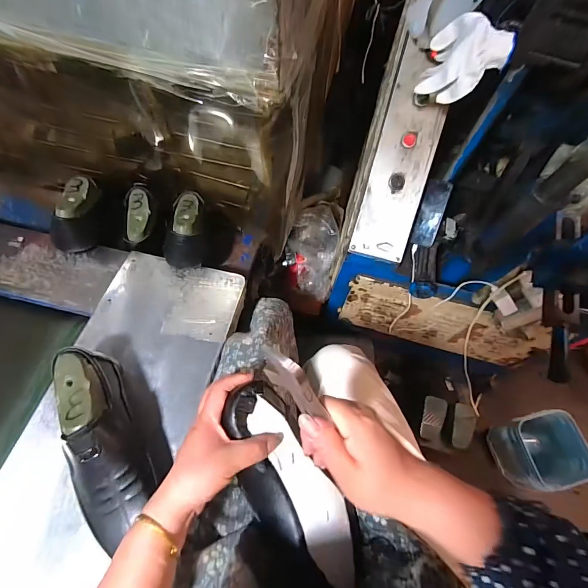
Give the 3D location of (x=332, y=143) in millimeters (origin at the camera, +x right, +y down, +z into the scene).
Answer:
(166, -643, 1437)

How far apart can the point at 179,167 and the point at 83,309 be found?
0.315m

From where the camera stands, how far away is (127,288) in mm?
600

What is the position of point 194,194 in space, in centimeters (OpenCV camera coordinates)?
(-18.7, -18.7, 63.8)

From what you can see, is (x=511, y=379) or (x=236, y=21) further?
(x=511, y=379)

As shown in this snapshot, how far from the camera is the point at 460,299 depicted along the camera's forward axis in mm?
854

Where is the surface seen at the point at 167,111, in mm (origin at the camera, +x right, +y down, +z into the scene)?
(-199, -287, 530)

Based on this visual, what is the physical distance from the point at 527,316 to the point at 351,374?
1.586 feet

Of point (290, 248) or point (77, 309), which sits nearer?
point (77, 309)

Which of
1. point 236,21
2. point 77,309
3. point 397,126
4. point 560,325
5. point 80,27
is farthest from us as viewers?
point 397,126

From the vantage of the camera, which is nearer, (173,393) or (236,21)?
(236,21)

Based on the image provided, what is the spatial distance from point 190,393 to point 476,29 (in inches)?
27.52

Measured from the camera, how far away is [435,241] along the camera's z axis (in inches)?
34.24

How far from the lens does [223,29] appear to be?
367 mm

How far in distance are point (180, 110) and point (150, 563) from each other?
573 mm

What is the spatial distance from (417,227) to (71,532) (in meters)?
0.878

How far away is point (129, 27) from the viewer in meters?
0.391

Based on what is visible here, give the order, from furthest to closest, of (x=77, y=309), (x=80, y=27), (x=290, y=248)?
(x=290, y=248) > (x=77, y=309) > (x=80, y=27)

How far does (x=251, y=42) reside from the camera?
373 millimetres

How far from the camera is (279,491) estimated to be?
38.5cm

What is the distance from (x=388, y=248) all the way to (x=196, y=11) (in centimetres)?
57.7

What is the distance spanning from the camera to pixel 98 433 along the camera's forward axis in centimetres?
41.3

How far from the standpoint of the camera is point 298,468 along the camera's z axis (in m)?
0.397
